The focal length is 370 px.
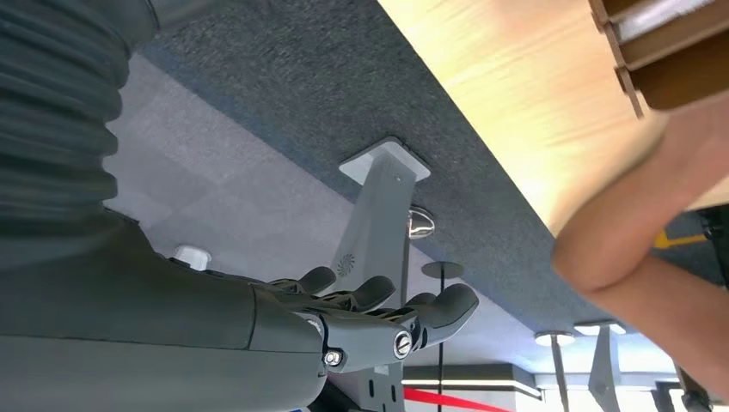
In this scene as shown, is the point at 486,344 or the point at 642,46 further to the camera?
the point at 486,344

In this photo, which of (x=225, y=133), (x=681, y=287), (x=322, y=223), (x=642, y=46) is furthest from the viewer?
(x=322, y=223)

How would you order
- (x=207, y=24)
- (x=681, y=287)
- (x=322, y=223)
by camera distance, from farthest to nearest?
(x=322, y=223) > (x=207, y=24) > (x=681, y=287)

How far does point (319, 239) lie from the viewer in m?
2.194

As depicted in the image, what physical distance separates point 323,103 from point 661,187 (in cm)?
110.8

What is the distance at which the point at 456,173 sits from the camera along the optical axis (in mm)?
1564

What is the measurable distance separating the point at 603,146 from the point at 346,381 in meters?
0.907

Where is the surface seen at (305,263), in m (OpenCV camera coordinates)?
(-0.391, 0.360, 2.506)

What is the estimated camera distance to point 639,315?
1.640 feet

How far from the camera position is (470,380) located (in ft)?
13.932

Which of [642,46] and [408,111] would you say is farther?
[408,111]

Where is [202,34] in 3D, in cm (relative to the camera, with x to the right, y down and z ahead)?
(-50.3, -55.1, 114.8)

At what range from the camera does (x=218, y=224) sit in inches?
84.58

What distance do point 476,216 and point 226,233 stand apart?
144.9 centimetres

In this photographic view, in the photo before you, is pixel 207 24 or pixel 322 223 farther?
pixel 322 223

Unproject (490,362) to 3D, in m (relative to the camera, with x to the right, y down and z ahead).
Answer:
(1.463, 1.753, 4.244)

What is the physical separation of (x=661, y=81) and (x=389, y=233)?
115.7 cm

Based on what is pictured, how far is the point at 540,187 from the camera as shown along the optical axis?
18.91 inches

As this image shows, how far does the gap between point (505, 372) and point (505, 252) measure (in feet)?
8.663

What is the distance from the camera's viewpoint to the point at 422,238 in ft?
6.701

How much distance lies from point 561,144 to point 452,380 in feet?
14.915

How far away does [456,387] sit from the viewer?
4.304 meters

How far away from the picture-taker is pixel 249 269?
267.8cm
